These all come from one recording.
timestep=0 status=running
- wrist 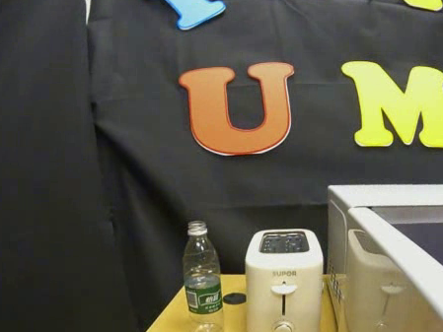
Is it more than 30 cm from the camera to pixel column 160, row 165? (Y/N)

Y

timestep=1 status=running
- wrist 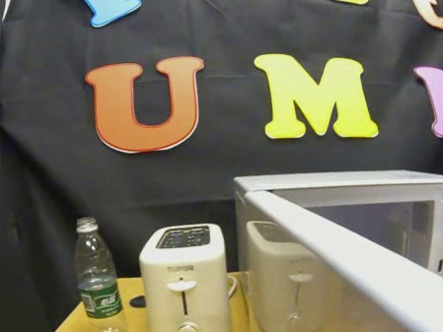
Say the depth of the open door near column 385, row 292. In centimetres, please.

9.2 cm

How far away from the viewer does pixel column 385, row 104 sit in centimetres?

87.6 cm

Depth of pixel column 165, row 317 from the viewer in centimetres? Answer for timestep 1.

37.3 cm

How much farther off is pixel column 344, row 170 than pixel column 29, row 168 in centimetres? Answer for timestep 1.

14.5 cm

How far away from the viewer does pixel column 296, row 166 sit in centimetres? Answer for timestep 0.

82.4 cm

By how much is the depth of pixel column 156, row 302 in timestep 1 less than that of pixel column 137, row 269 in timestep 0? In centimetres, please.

45.5 cm

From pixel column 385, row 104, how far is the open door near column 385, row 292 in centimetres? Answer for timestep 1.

94.4 cm

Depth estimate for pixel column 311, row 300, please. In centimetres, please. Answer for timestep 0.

40.7 cm

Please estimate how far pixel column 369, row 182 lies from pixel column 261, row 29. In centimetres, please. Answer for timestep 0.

57.2 cm

